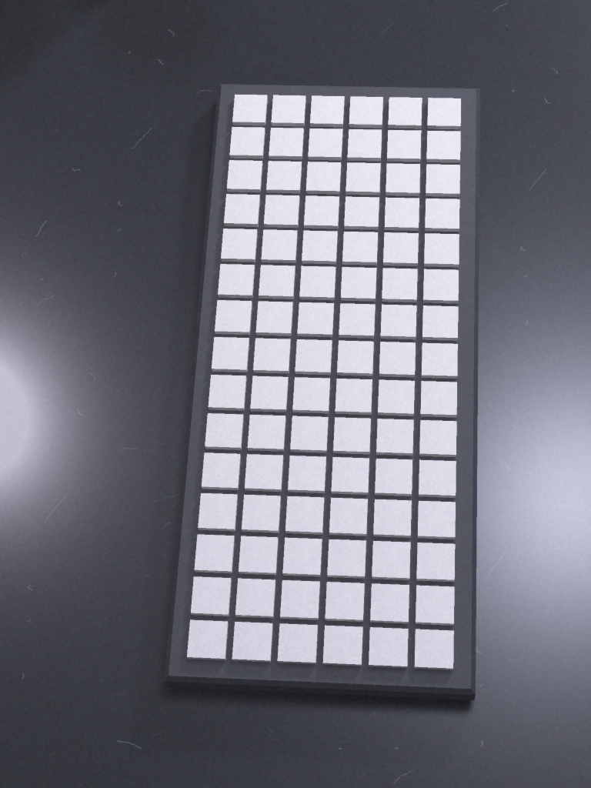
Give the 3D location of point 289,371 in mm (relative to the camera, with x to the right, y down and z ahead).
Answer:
(-3, -10, 691)

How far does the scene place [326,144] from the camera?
73.6cm

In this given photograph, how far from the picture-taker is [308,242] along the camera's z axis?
2.344 feet

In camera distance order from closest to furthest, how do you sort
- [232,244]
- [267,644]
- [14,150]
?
[267,644], [232,244], [14,150]

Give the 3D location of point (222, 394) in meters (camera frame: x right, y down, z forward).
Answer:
(-0.033, 0.000, 0.685)

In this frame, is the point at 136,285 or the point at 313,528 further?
the point at 136,285

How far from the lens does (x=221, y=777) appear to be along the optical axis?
2.076 ft

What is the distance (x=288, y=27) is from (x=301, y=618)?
318 mm

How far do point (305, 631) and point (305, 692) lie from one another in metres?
0.028

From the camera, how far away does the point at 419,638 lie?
2.084 ft

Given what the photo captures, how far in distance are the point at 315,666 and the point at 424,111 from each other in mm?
280

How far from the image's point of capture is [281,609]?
2.110 ft

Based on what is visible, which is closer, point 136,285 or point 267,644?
point 267,644

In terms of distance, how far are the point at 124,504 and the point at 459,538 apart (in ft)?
0.495

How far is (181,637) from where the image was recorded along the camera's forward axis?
2.111 ft

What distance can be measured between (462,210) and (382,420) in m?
0.116

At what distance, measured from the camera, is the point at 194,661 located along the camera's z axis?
63.9cm

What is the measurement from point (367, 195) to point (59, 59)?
0.184 metres

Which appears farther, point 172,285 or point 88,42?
point 88,42

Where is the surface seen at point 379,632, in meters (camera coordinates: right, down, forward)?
(0.035, 0.100, 0.637)

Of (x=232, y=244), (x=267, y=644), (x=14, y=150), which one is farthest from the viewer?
(x=14, y=150)

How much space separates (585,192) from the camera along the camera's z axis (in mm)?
738

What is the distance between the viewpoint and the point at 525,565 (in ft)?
2.176
